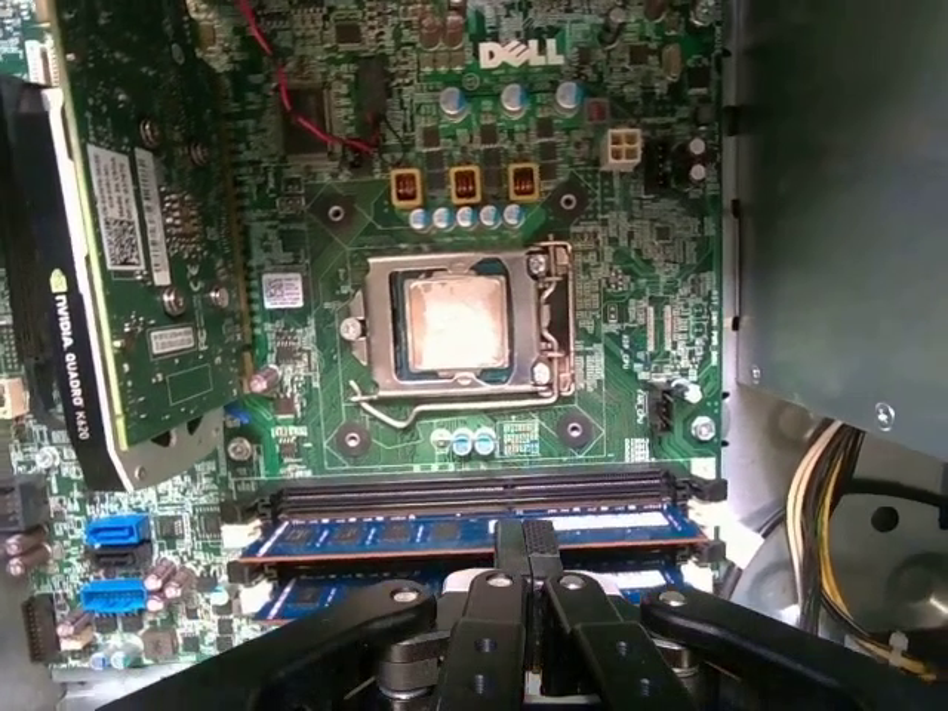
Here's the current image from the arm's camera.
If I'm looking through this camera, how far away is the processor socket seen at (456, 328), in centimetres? 19.0 centimetres
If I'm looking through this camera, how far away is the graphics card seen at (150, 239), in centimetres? 13.8 centimetres
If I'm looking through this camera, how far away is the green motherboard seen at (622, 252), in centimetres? 19.1 centimetres
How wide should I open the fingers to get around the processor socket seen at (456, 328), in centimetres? 5.1 centimetres
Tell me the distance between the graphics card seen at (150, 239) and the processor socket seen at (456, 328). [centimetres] 9.0 centimetres
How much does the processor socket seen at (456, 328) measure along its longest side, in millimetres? 74 millimetres
